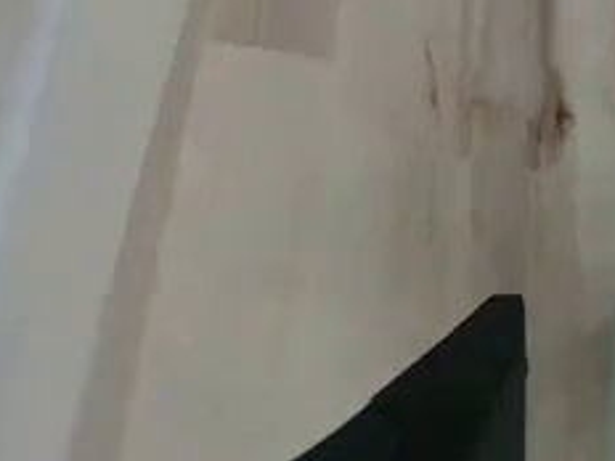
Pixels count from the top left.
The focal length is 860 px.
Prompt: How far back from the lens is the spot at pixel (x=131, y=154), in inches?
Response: about 11.1 inches

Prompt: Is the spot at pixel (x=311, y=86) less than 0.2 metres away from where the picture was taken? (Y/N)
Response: N

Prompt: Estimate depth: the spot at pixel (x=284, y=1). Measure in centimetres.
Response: about 30.6 centimetres

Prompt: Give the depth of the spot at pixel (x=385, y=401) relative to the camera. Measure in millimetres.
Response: about 77 millimetres

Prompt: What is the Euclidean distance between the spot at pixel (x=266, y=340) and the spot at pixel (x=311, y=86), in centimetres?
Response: about 8.8 centimetres

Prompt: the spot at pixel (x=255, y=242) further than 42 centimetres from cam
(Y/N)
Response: N

